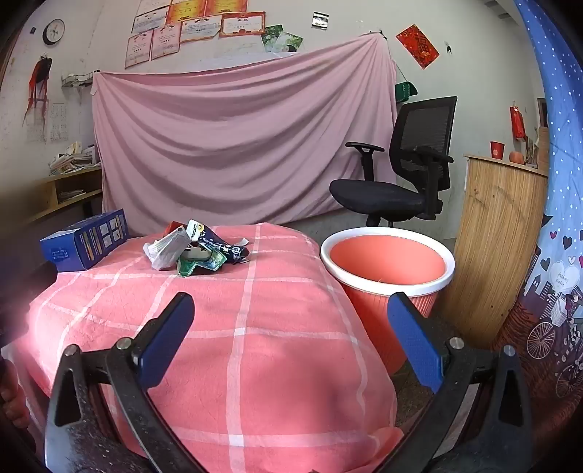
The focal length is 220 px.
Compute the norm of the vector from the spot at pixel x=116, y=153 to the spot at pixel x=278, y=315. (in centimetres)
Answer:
about 132.7 centimetres
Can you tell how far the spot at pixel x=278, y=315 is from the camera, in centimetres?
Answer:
about 20.2 centimetres
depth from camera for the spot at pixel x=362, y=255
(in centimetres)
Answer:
about 51.2 centimetres
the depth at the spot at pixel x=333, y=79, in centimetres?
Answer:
about 103.5 centimetres
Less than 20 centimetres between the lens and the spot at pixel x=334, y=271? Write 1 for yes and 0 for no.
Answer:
0
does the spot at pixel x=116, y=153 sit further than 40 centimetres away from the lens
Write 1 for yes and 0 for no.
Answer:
1
